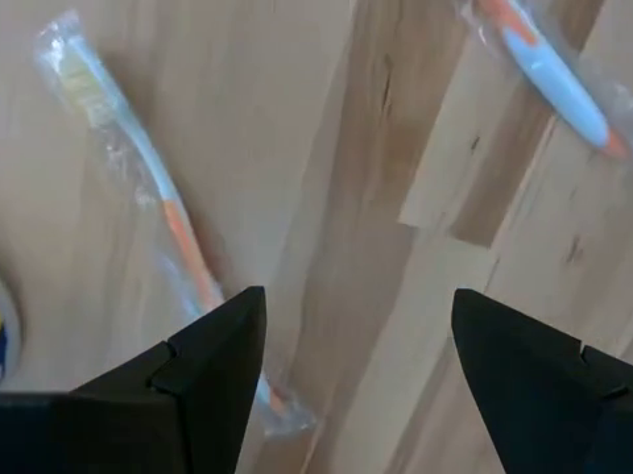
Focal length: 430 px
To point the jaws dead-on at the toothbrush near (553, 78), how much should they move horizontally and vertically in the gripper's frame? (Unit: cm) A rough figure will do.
8 right / 6 up
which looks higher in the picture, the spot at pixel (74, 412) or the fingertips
the fingertips
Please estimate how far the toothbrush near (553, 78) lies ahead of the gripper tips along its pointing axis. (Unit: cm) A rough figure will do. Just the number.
8
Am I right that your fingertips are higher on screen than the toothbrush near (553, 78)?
no
